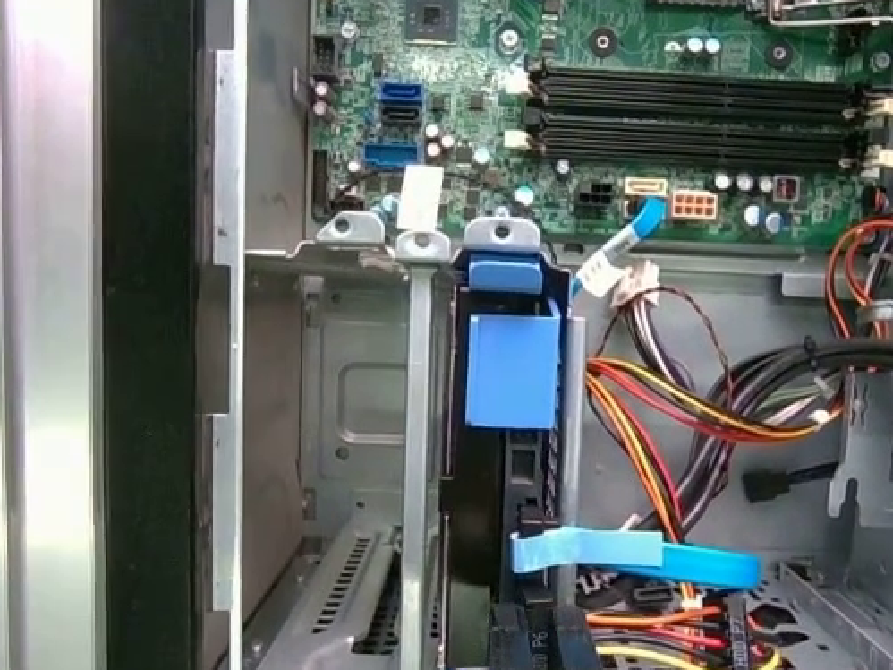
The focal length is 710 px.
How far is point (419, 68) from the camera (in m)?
0.294
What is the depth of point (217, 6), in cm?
14.5
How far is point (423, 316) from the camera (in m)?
0.166
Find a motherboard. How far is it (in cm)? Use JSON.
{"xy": [580, 67], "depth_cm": 29.6}
